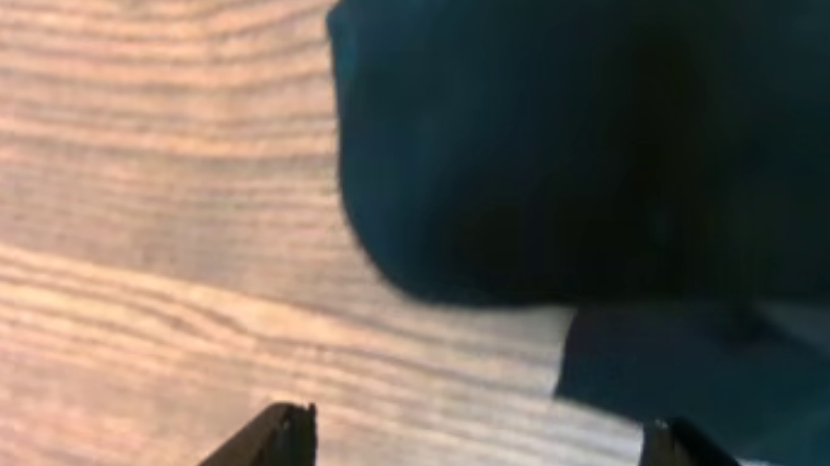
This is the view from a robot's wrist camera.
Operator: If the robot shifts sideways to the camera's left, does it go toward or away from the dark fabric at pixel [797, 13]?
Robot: away from
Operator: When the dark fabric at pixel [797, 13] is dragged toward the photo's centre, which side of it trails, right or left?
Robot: right
